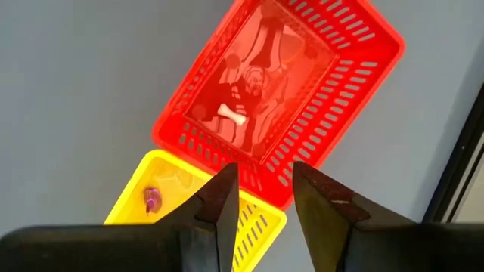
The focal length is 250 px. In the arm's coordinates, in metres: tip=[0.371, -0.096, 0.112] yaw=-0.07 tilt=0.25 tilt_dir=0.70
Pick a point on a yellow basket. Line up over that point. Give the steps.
Yellow basket: at (171, 193)
Where the gripper would land: (230, 133)
Gap right in the picture ~ -0.053 m
Gap up in the picture ~ -0.054 m
Picture right, in the arm's axes = (cos(yaw), sin(yaw)) = (cos(-0.07), sin(-0.07)) = (0.998, -0.070)
Picture up, in the arm's axes = (-sin(yaw), cos(yaw)) = (0.070, 0.998)
Move = gap right * picture right + gap up * picture up = -0.053 * (0.998, -0.070) + (-0.054) * (0.070, 0.998) = (-0.057, -0.050) m
Target = tip + move = (0.371, -0.096) + (-0.057, -0.050) = (0.314, -0.146) m
Length of the move = sqrt((-0.057)**2 + (-0.050)**2) = 0.076 m
Lined up to begin with (within 0.02 m)? 0.076 >= 0.02, so no
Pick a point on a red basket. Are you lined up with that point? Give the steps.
Red basket: at (280, 98)
Where the gripper would land: (230, 133)
Gap right in the picture ~ 0.045 m
Gap up in the picture ~ 0.030 m
Picture right, in the arm's axes = (cos(yaw), sin(yaw)) = (cos(-0.07), sin(-0.07)) = (0.998, -0.070)
Picture up, in the arm's axes = (-sin(yaw), cos(yaw)) = (0.070, 0.998)
Move = gap right * picture right + gap up * picture up = 0.045 * (0.998, -0.070) + 0.030 * (0.070, 0.998) = (0.047, 0.027) m
Target = tip + move = (0.371, -0.096) + (0.047, 0.027) = (0.418, -0.069) m
Length of the move = sqrt(0.047**2 + 0.027**2) = 0.054 m
Lined up (within 0.02 m)? 0.054 >= 0.02, so no
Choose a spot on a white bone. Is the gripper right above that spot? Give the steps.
White bone: at (230, 114)
Where the gripper would land: (230, 133)
Gap right in the picture ~ 0.000 m
Gap up in the picture ~ 0.017 m
Picture right, in the arm's axes = (cos(yaw), sin(yaw)) = (cos(-0.07), sin(-0.07)) = (0.998, -0.070)
Picture up, in the arm's axes = (-sin(yaw), cos(yaw)) = (0.070, 0.998)
Move = gap right * picture right + gap up * picture up = 0.000 * (0.998, -0.070) + 0.017 * (0.070, 0.998) = (0.001, 0.017) m
Target = tip + move = (0.371, -0.096) + (0.001, 0.017) = (0.372, -0.079) m
Length of the move = sqrt(0.001**2 + 0.017**2) = 0.017 m
Lined up (within 0.02 m)? 0.017 < 0.02, so yes
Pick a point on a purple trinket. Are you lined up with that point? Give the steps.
Purple trinket: at (152, 199)
Where the gripper would land: (230, 133)
Gap right in the picture ~ -0.070 m
Gap up in the picture ~ -0.057 m
Picture right, in the arm's axes = (cos(yaw), sin(yaw)) = (cos(-0.07), sin(-0.07)) = (0.998, -0.070)
Picture up, in the arm's axes = (-sin(yaw), cos(yaw)) = (0.070, 0.998)
Move = gap right * picture right + gap up * picture up = -0.070 * (0.998, -0.070) + (-0.057) * (0.070, 0.998) = (-0.074, -0.052) m
Target = tip + move = (0.371, -0.096) + (-0.074, -0.052) = (0.297, -0.148) m
Length of the move = sqrt((-0.074)**2 + (-0.052)**2) = 0.090 m
Lined up (within 0.02 m)? 0.090 >= 0.02, so no
